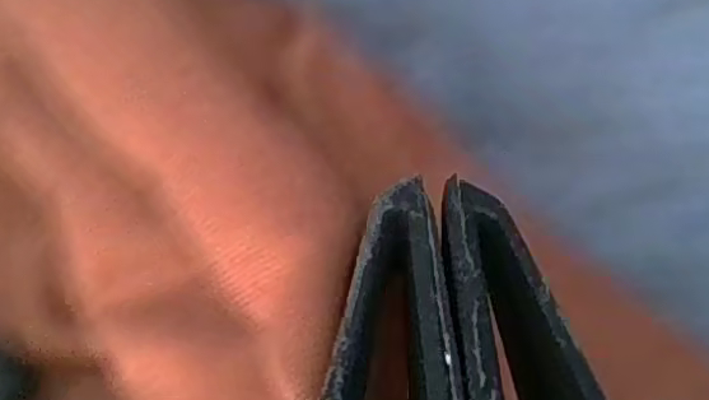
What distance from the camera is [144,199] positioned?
0.150 m

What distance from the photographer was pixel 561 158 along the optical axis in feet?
0.545

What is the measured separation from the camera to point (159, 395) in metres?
0.147

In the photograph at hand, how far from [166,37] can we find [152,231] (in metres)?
0.035

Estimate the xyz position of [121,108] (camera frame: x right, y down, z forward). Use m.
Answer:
(-0.040, -0.016, 0.142)

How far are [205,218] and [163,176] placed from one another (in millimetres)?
11

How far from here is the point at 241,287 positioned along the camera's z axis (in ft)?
0.421

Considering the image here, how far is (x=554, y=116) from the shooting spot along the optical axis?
16.5cm

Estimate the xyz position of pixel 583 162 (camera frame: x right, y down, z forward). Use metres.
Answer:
(0.046, -0.007, 0.164)

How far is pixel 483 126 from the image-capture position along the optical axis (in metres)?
0.173

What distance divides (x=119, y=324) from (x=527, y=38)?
0.317ft

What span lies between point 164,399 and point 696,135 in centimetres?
10.9

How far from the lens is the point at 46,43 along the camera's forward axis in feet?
0.490

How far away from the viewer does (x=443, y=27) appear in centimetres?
17.3

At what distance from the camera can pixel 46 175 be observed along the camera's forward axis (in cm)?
15.9

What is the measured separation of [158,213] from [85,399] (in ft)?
0.218

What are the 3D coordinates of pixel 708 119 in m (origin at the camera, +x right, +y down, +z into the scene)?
(0.066, -0.015, 0.152)
